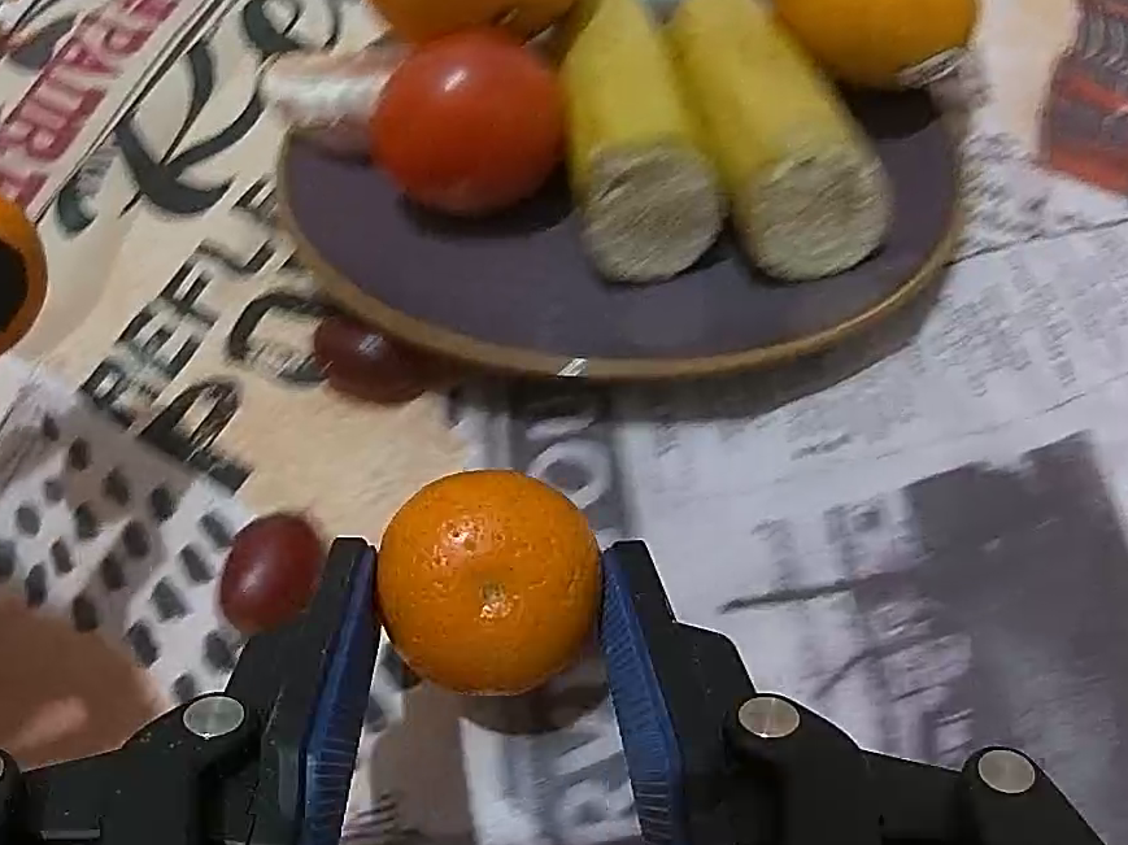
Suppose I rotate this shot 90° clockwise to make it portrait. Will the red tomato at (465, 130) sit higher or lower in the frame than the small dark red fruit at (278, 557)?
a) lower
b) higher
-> a)
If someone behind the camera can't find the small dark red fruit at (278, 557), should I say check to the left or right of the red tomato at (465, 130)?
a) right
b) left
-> b)
